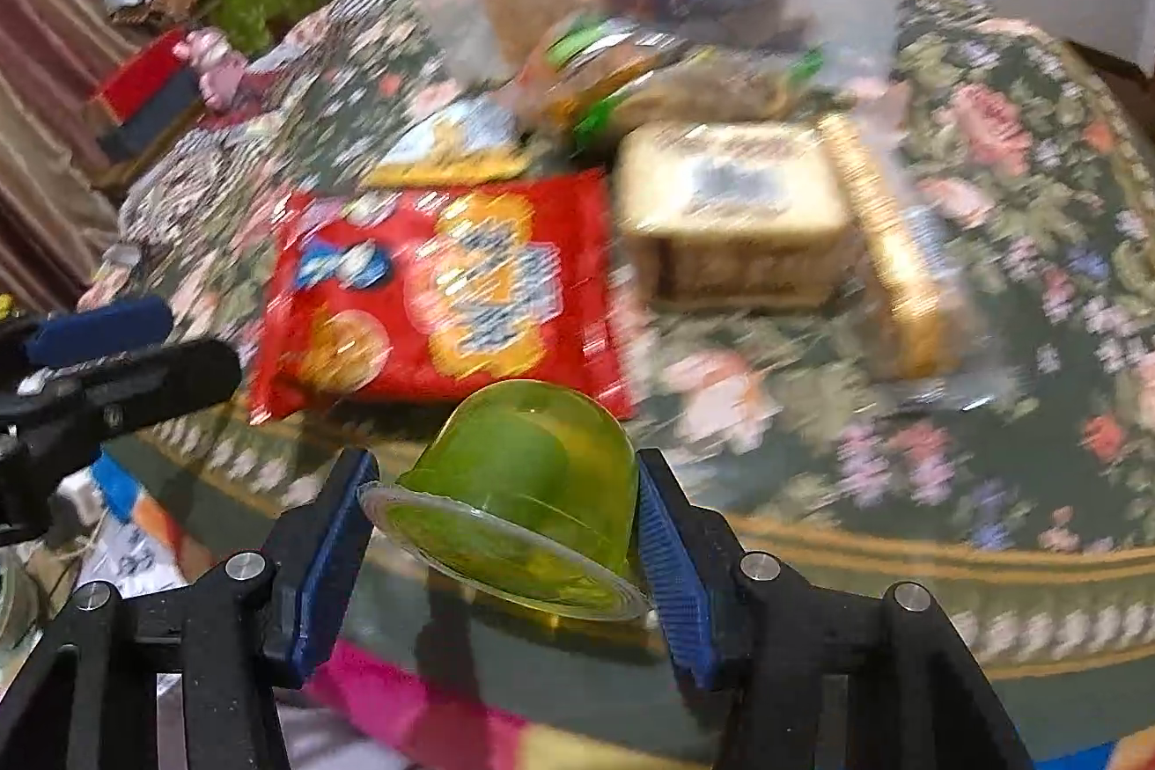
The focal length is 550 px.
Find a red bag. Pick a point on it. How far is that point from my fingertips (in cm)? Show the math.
Where the fingertips would meet: pixel (501, 480), depth ≈ 12.9 cm
Red bag: pixel (444, 299), depth ≈ 16.4 cm
Ahead = object depth - fingertip depth = 16.4 - 12.9 = 3.5 cm
Right of the fingertips ≈ -1.7 cm
Down from the fingertips ≈ -4.6 cm
Distance = sqrt(ahead^2 + right^2 + down^2) = sqrt(3.5^2 + (-1.7)^2 + (-4.6)^2) = 6.0 cm
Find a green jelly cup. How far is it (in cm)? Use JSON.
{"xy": [522, 495], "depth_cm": 8.5}
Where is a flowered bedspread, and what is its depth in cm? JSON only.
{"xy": [953, 466], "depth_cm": 11.1}
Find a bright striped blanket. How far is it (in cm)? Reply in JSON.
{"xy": [460, 714], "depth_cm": 11.8}
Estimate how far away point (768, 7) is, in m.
0.192
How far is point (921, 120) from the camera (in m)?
0.190
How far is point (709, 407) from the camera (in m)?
0.148
